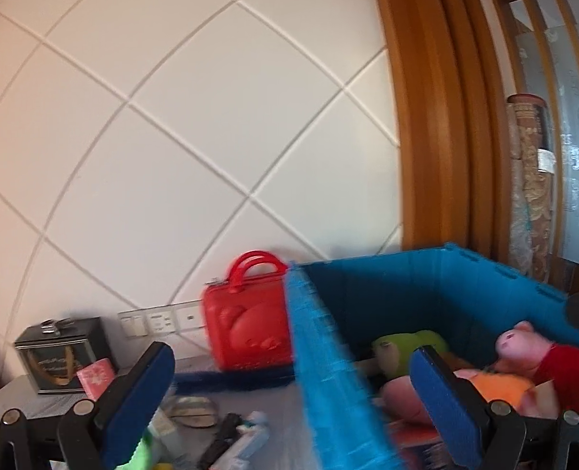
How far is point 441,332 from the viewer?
2.043ft

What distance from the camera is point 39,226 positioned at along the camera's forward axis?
578 mm

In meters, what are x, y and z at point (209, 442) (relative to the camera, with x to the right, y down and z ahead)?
(-0.160, 0.403, 0.456)

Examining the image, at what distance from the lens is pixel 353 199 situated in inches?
32.50

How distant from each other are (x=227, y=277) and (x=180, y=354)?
290mm

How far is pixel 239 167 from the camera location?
72.3 centimetres

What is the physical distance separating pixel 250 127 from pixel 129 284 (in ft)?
1.684

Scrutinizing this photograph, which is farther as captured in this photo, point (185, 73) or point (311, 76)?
point (311, 76)

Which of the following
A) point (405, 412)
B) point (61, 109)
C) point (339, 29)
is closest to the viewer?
point (405, 412)

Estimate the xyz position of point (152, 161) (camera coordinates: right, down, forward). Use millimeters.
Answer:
(-336, -187, 657)

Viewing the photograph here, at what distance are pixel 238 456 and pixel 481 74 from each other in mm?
1226

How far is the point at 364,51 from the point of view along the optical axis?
29.82 inches

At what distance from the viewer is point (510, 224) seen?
86.2 cm

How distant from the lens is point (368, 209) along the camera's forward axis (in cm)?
84.3

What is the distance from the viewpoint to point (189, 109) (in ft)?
2.169

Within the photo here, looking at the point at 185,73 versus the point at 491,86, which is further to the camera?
the point at 491,86

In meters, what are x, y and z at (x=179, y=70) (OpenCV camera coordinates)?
(-0.278, -0.429, 0.632)

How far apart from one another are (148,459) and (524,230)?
4.317 ft

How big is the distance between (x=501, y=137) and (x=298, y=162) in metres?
0.721

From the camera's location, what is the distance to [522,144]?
86.8 cm

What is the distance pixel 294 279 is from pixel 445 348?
39.0cm

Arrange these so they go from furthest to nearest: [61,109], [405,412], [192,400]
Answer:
[61,109], [192,400], [405,412]
